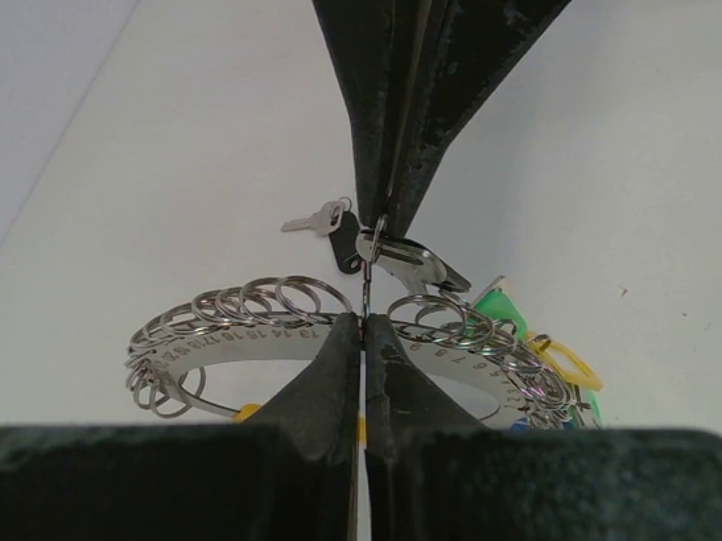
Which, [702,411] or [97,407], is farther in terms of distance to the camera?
[97,407]

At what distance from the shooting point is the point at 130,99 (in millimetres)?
618

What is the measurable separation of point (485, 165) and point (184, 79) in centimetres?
37.5

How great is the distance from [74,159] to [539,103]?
50.5 cm

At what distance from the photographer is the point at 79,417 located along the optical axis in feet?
1.361

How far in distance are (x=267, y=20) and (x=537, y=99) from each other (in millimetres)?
322

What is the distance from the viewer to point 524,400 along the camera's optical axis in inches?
6.58

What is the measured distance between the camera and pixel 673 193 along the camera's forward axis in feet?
0.882

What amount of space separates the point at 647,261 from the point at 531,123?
0.114 m

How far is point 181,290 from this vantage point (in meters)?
0.423

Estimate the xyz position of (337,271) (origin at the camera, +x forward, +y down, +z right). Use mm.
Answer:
(355, 0, -14)

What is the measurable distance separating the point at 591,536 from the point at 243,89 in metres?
0.527

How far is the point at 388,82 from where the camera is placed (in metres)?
0.102

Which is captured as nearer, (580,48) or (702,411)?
(702,411)

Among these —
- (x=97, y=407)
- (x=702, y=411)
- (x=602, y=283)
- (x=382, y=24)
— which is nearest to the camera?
(x=382, y=24)

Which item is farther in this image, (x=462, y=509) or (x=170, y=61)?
(x=170, y=61)

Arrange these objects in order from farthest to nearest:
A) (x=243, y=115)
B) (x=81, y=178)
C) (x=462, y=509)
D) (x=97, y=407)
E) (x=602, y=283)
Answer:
(x=81, y=178)
(x=243, y=115)
(x=97, y=407)
(x=602, y=283)
(x=462, y=509)

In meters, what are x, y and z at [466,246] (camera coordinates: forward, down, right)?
(0.315, -0.014, 0.059)

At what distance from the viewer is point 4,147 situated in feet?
2.007

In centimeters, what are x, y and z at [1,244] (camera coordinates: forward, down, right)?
(60.7, -2.7, -38.1)

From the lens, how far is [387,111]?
10.8 centimetres

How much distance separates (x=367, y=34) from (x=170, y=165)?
454mm

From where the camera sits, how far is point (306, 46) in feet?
1.612
